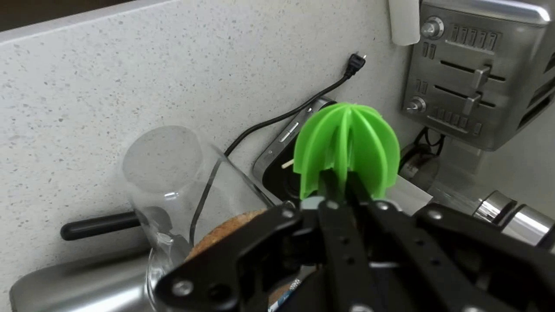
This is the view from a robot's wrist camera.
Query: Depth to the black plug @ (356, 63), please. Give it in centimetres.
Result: about 50 cm
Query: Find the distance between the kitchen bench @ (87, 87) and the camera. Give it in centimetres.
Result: about 31 cm
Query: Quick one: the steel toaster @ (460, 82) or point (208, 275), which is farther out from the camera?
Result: the steel toaster @ (460, 82)
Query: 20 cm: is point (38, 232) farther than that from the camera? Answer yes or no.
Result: yes
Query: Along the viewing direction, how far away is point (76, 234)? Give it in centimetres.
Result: about 35 cm
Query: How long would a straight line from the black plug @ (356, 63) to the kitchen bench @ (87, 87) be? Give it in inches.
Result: about 15 in
